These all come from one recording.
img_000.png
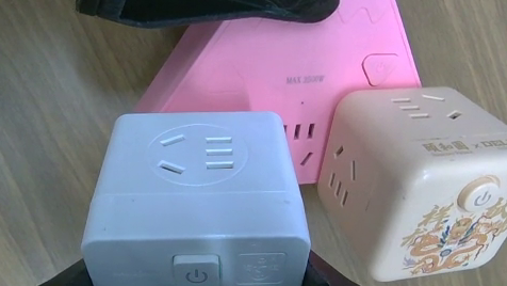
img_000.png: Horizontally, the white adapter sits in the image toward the right.
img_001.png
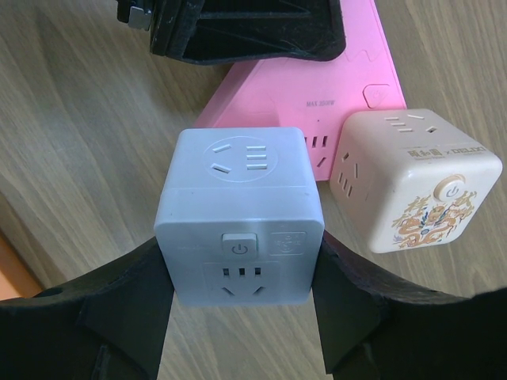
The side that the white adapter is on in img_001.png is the right.
